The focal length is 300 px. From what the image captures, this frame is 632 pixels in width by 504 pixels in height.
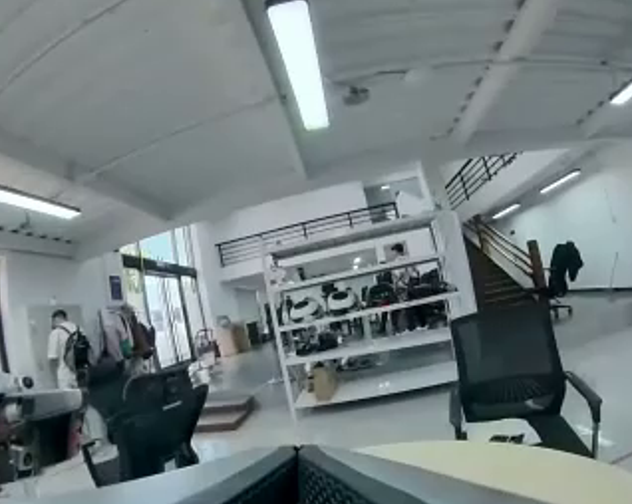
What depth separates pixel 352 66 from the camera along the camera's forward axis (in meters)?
2.225

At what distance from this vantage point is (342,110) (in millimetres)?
2780

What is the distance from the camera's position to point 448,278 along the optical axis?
10.643 feet

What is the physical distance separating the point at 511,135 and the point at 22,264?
6.735 meters

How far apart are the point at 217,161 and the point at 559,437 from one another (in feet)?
11.494

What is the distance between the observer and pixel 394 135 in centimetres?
346.6

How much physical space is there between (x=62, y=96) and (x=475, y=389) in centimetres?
304.5

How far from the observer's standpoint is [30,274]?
3142mm

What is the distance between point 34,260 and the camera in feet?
10.672

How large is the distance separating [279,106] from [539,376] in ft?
7.739

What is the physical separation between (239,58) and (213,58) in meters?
0.175

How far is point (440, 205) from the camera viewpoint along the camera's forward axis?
316.1 centimetres

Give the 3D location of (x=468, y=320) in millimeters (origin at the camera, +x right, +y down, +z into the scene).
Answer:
(757, 321, 1372)

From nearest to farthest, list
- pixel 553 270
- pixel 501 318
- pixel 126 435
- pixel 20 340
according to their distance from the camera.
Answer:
pixel 126 435 < pixel 501 318 < pixel 20 340 < pixel 553 270

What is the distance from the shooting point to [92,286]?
4192mm

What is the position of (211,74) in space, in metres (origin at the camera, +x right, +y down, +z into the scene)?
(-0.714, -1.282, 1.944)

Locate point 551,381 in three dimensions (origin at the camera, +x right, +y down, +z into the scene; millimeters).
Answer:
(1057, 535, 1058)

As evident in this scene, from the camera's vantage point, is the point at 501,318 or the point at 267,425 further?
the point at 267,425

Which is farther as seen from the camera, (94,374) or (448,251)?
(448,251)

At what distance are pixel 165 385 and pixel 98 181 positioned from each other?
253.8 centimetres

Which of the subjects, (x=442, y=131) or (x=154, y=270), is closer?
(x=442, y=131)

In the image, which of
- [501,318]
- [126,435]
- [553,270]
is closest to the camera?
[126,435]

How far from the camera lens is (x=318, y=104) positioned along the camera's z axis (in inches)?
80.41
